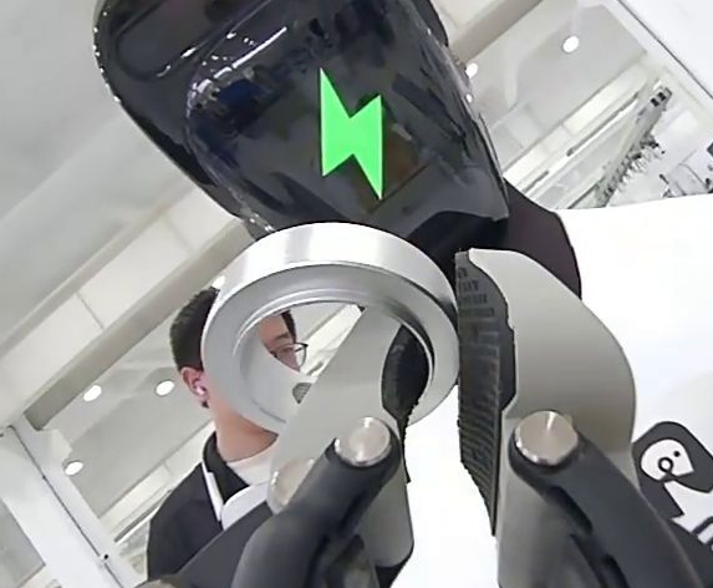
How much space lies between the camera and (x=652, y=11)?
422.2 cm

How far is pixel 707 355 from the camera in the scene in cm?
21.7

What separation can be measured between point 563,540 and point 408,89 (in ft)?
0.858

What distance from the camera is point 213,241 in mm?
5055

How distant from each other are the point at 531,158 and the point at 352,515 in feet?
21.569

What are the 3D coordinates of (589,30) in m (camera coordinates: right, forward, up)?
(2.188, 5.526, 2.602)

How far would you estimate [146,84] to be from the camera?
0.287m

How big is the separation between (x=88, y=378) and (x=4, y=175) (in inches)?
68.95

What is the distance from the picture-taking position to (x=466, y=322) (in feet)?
0.392

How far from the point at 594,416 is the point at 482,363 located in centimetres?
2.6

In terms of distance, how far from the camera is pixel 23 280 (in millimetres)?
5339

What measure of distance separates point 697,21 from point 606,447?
5.116m

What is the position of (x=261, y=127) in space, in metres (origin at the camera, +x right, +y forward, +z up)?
(-0.046, 0.300, 0.079)

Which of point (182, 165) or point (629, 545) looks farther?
point (182, 165)

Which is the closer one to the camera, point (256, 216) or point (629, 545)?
point (629, 545)

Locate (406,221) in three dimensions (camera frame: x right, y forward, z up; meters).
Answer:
(0.024, 0.332, 0.040)

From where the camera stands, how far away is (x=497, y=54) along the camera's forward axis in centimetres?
558.8

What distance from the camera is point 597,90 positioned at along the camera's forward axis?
5708 millimetres

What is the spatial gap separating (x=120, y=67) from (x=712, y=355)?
0.911ft

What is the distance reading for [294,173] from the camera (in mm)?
311
